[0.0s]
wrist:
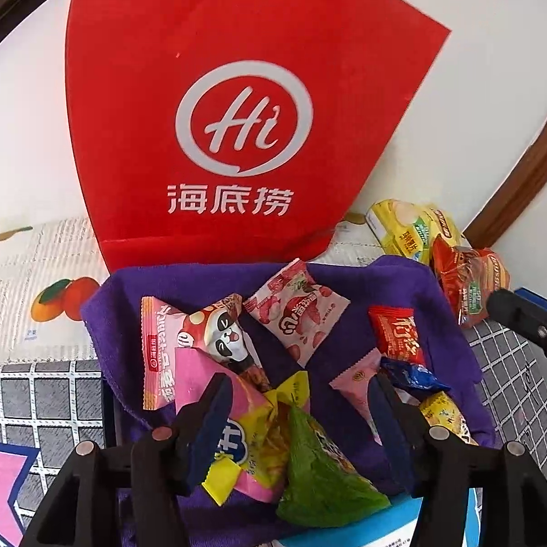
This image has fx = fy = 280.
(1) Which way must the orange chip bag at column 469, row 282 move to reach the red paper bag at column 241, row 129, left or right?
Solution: Left
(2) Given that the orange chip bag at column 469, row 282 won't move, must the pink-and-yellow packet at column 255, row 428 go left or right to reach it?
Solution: Right
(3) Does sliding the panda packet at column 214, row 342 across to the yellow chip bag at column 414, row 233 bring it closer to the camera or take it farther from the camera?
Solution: Farther
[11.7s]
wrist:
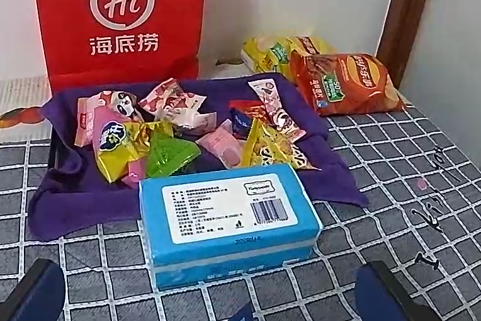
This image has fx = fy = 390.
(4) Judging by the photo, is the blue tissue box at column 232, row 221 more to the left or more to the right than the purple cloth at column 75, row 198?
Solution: Right
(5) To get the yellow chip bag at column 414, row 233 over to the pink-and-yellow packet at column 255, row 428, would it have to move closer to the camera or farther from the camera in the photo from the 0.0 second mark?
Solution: Closer
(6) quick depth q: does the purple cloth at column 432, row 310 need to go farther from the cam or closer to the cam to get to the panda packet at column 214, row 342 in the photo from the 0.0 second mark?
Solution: Closer
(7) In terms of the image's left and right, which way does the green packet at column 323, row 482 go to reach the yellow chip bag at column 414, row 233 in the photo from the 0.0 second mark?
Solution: Right
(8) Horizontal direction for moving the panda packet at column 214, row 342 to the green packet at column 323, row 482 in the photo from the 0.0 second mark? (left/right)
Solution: Right
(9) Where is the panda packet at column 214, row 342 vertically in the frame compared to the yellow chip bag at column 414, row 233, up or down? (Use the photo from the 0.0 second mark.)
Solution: Down
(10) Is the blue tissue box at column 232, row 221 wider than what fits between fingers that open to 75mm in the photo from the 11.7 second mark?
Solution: Yes
